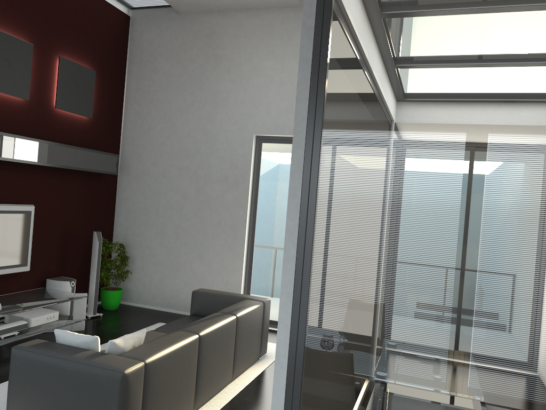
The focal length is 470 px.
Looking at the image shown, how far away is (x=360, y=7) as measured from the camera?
171cm

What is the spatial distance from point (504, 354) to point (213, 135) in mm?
5838

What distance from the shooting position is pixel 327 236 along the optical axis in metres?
1.73

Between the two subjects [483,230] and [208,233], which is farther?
[208,233]

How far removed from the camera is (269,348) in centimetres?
569

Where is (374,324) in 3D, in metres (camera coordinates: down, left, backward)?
(0.42, -0.36, -1.67)

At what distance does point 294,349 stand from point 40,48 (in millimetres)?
5631

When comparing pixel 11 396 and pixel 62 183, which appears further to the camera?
pixel 62 183

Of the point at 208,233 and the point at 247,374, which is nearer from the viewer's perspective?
the point at 247,374

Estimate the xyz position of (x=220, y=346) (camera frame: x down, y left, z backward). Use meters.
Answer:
(1.25, 0.46, -4.17)

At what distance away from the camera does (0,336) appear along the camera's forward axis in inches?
192

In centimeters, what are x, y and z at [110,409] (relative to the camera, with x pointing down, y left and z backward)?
(124, 99, -287)

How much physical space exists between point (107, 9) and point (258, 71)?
2.44 meters

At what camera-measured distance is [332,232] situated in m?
1.73

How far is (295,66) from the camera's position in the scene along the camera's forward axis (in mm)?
6550

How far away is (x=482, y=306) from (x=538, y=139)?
22.4 inches

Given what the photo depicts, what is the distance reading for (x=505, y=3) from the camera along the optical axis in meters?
1.56

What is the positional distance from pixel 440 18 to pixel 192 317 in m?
4.43

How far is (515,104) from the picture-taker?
154 cm

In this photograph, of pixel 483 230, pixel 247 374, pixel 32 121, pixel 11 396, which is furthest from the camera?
pixel 32 121

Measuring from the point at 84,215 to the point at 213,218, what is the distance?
1.86 meters

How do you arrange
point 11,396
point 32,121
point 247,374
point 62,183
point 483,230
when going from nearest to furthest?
point 483,230 → point 11,396 → point 247,374 → point 32,121 → point 62,183

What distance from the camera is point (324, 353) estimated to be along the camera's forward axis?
173cm
